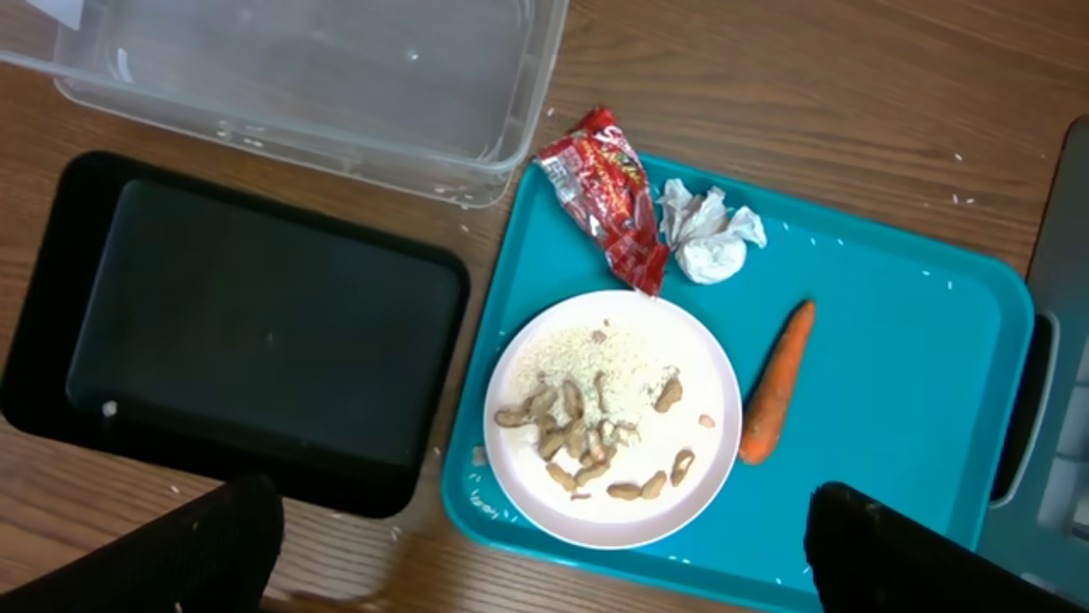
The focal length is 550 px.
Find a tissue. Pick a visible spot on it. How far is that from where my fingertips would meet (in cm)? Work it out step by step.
Where the fingertips would meet: at (541, 503), depth ≈ 9.5 cm
Tissue: at (712, 237), depth ≈ 38.8 cm
Ahead = object depth − fingertip depth = 38.8 − 9.5 = 29.3 cm
Right of the fingertips ≈ 11.7 cm
Down from the fingertips ≈ -8.3 cm
Total distance = √(ahead² + right² + down²) = √(29.3² + 11.7² + (-8.3)²) = 32.6 cm
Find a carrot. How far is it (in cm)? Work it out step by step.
Position in the image: (769, 383)
Opposite edges: (748, 463), (802, 302)
Span in the image = √((802 − 748)² + (463 − 302)²) = 170 px
Actual span ≈ 12.7 cm
Distance from the camera = focal length × actual span / span in the image = 550 × 12.7 / 170 = 41.1 cm
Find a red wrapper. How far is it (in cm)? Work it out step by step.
Position in the image: (608, 201)
Opposite edges: (570, 133), (661, 281)
Span in the image = √((661 − 570)² + (281 − 133)²) = 174 px
Actual span ≈ 12.0 cm
Distance from the camera = focal length × actual span / span in the image = 550 × 12.0 / 174 = 37.9 cm
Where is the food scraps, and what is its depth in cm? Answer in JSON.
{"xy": [579, 433], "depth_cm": 39.4}
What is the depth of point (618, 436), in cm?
39.9
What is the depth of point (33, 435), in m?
0.373
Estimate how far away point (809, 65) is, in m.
0.424
